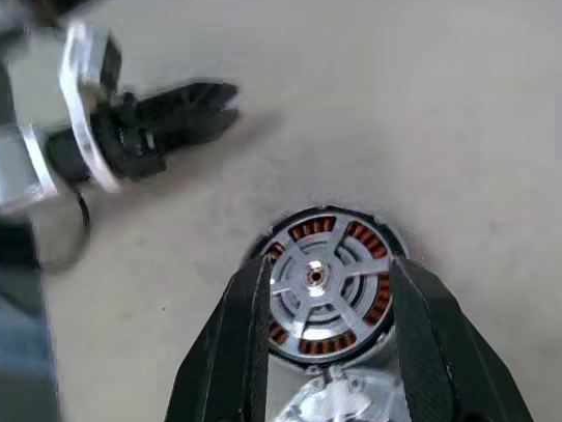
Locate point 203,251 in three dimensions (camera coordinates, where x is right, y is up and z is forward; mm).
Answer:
(-50, -26, 269)

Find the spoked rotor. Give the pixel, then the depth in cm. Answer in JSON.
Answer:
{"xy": [314, 275], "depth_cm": 20.4}

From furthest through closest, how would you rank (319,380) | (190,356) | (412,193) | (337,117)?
(337,117), (412,193), (319,380), (190,356)

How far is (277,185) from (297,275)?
0.296 feet

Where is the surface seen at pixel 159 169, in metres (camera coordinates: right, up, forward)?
(-0.089, 0.031, 0.299)

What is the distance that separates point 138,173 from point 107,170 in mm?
22

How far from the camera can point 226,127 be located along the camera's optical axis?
1.073 ft

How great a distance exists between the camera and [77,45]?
28.1cm

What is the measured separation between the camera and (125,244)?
0.300m

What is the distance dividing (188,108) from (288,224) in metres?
0.120

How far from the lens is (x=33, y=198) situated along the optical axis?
276 mm

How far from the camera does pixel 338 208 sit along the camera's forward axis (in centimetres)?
22.1

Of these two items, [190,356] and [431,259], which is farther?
[431,259]

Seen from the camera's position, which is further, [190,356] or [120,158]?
[120,158]

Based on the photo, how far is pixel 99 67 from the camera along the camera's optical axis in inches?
11.36

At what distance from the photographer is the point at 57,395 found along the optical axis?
0.835 ft

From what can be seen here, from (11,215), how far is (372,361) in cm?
25.9

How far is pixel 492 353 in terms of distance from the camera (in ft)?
0.230
